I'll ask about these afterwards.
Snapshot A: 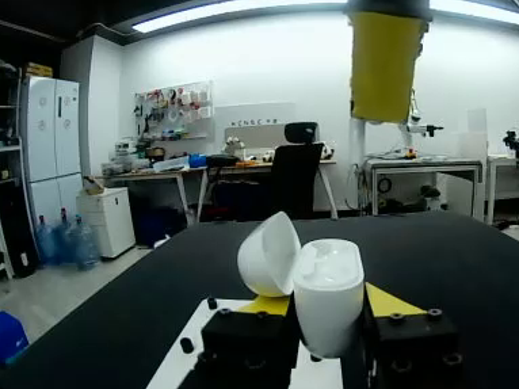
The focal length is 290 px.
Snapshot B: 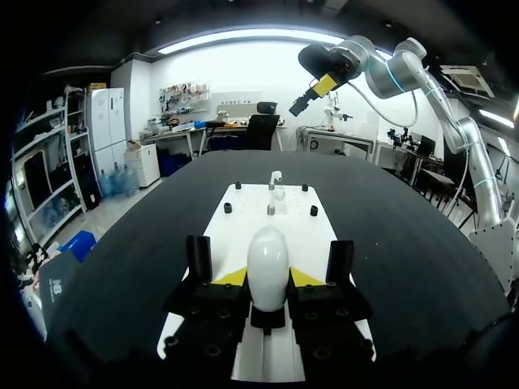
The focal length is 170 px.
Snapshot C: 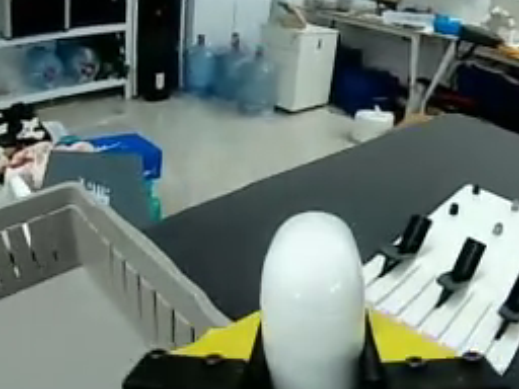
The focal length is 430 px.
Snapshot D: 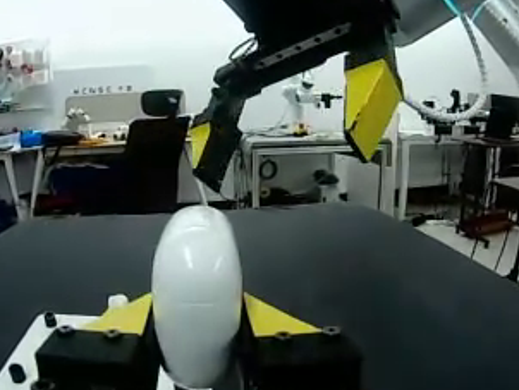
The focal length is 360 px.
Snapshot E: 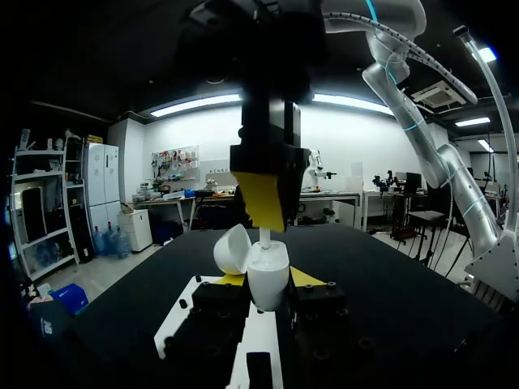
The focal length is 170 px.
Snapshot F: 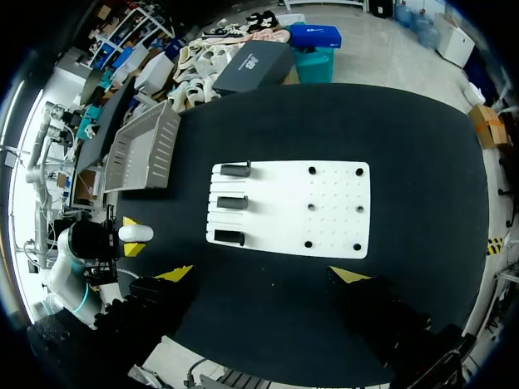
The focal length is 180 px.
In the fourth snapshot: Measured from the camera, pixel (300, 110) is 2.8 m away.
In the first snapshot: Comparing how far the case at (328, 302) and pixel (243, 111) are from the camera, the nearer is the case at (328, 302).
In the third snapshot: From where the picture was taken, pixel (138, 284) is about 0.3 m away.
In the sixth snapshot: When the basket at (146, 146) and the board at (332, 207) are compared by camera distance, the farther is the basket.
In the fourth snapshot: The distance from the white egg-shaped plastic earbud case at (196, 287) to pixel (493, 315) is 0.3 m.
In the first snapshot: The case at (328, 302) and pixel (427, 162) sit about 2.3 m from each other.
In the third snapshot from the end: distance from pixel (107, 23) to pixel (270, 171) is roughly 1.9 m
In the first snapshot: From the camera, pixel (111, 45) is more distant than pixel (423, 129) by 1.0 m.
